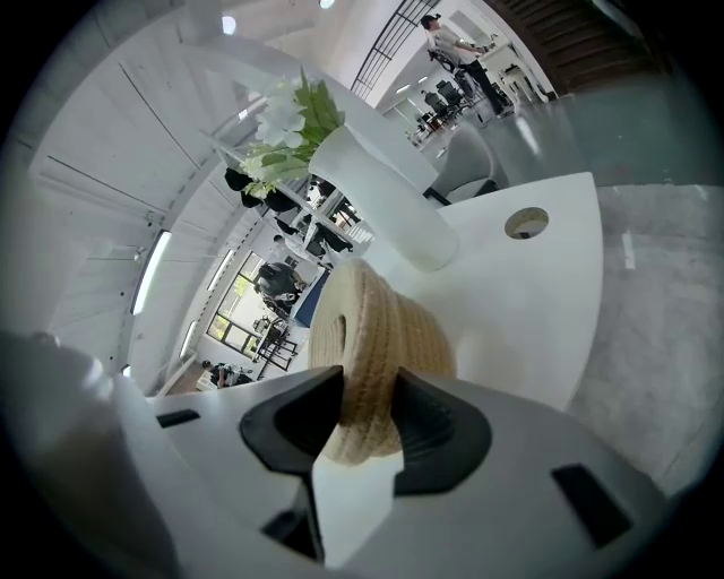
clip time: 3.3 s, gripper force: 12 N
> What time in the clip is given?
The clip time given is 3.3 s.
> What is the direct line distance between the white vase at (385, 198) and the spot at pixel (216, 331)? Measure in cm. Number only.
557
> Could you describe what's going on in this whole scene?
A gripper with black fingers is holding a tan woven item over a white table in a bright, open indoor space. A pale container with green leaves and white flowers stands on the table, and people, chairs and desks can be seen in the background. The wide-angle lens makes the room look tilted and curved.
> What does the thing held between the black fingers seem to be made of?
Woven or coiled rope-like fibre
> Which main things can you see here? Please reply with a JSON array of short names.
["gripper", "tan woven item", "white table", "vase", "flowers", "chairs", "people", "ceiling lights", "window"]
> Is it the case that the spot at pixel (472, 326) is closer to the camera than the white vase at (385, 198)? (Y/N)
Y
